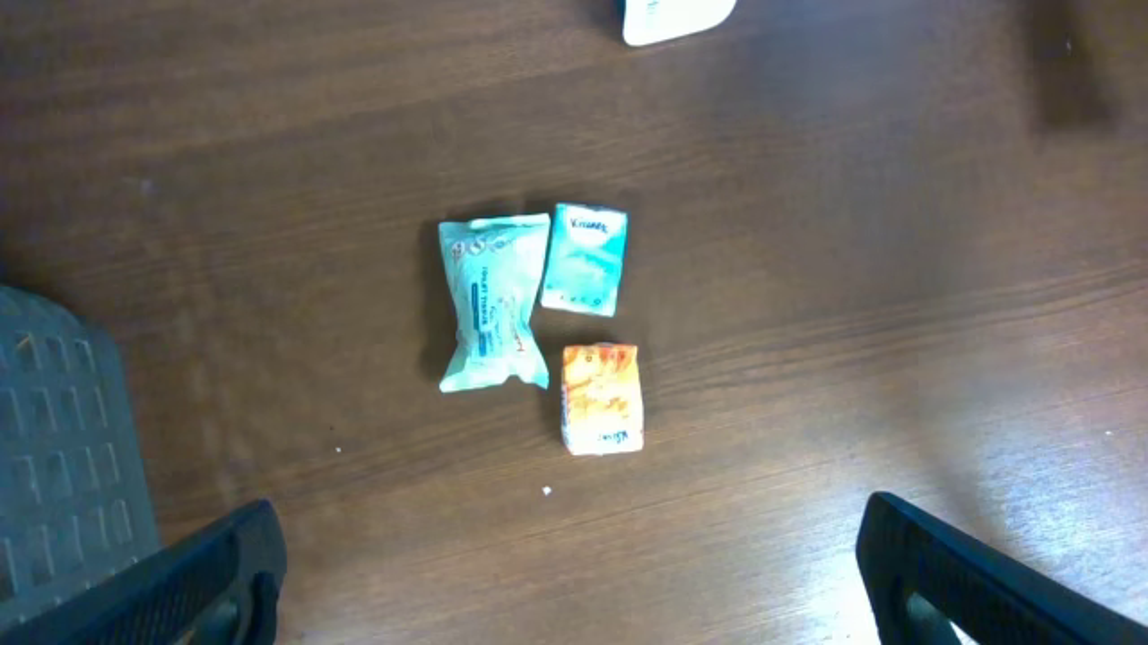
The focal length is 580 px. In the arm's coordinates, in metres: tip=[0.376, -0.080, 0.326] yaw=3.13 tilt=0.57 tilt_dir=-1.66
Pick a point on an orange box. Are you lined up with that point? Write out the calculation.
Orange box: pixel (603, 418)
Going straight down, the gripper lands at: (549, 419)
Gap right in the image ≈ 0.037 m
Gap up in the image ≈ 0.003 m
Image right, in the arm's axes = (cos(yaw), sin(yaw)) = (cos(3.13), sin(3.13)) = (-1.000, 0.012)
Image up, in the arm's axes = (-sin(yaw), cos(yaw)) = (-0.012, -1.000)
Move = gap right · image right + gap up · image up = 0.037 · (-1.000, 0.012) + 0.003 · (-0.012, -1.000) = (-0.037, -0.003) m
Goal = tip + move = (0.376, -0.080) + (-0.037, -0.003) = (0.339, -0.083) m
Distance to move = √((-0.037)² + (-0.003)²) = 0.037 m
Lined up (within 0.02 m)? 0.037 ≥ 0.02, so no
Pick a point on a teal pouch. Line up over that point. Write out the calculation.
Teal pouch: pixel (587, 244)
Going straight down, the gripper lands at: (549, 419)
Gap right in the image ≈ 0.024 m
Gap up in the image ≈ 0.124 m
Image right, in the arm's axes = (cos(yaw), sin(yaw)) = (cos(3.13), sin(3.13)) = (-1.000, 0.012)
Image up, in the arm's axes = (-sin(yaw), cos(yaw)) = (-0.012, -1.000)
Move = gap right · image right + gap up · image up = 0.024 · (-1.000, 0.012) + 0.124 · (-0.012, -1.000) = (-0.025, -0.124) m
Goal = tip + move = (0.376, -0.080) + (-0.025, -0.124) = (0.351, -0.204) m
Distance to move = √((-0.025)² + (-0.124)²) = 0.126 m
Already lined up (within 0.02 m)? 0.126 ≥ 0.02, so no
